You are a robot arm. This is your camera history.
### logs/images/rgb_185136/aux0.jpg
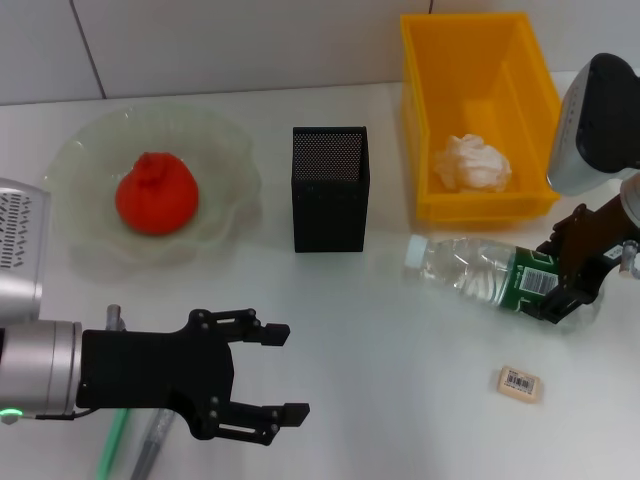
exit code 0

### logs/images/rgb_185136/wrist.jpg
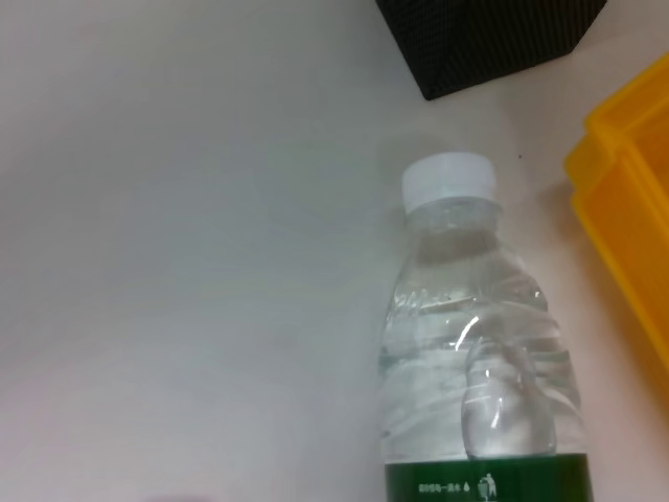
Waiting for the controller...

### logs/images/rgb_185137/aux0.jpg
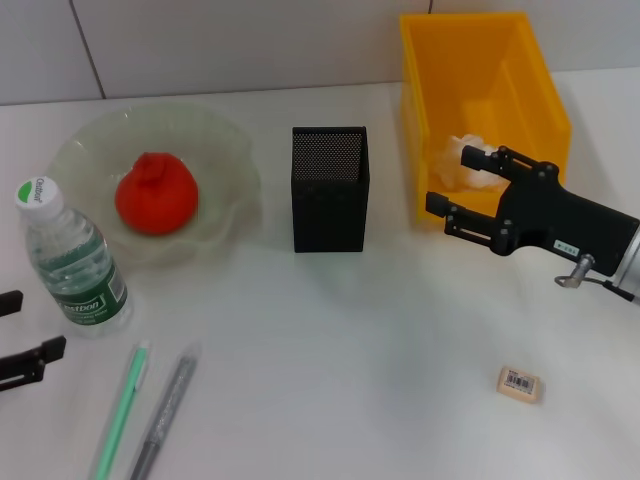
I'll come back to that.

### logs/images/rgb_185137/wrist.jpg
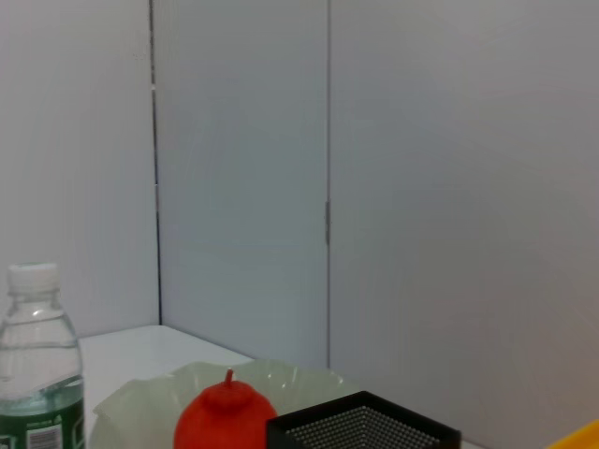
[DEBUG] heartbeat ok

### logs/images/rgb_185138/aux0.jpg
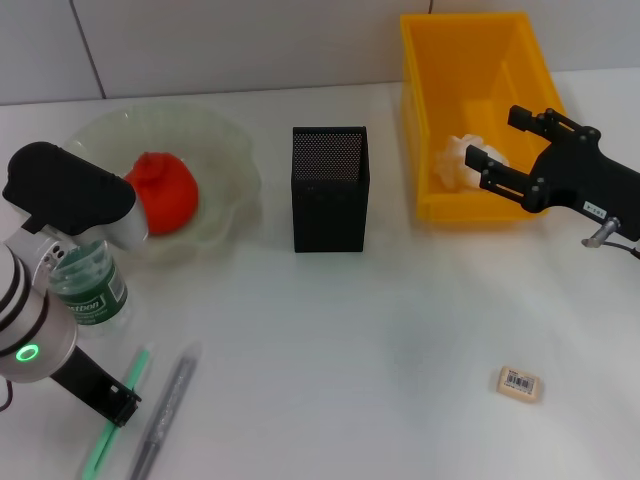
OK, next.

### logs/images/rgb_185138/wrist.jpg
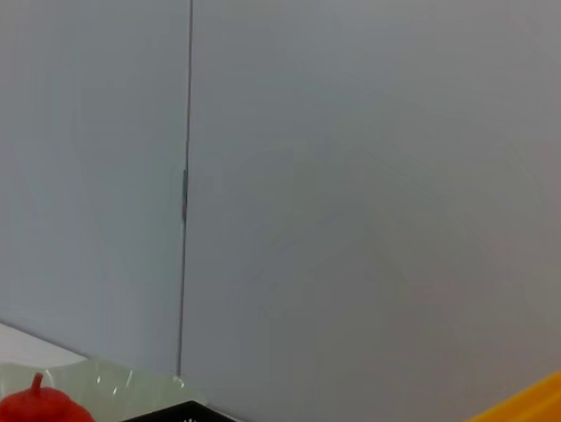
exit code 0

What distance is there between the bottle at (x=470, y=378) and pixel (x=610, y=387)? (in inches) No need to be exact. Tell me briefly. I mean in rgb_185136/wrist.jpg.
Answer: Looks like 3 in.
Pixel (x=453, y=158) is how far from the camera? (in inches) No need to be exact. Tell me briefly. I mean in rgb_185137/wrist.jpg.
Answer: Somewhere near 20 in.
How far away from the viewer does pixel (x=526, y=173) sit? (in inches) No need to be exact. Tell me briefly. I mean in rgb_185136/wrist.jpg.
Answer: About 10 in.
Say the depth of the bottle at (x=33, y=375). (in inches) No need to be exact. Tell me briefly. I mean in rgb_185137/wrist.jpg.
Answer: Approximately 15 in.
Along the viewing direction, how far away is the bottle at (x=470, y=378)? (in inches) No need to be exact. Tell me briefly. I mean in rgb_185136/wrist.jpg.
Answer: About 7 in.
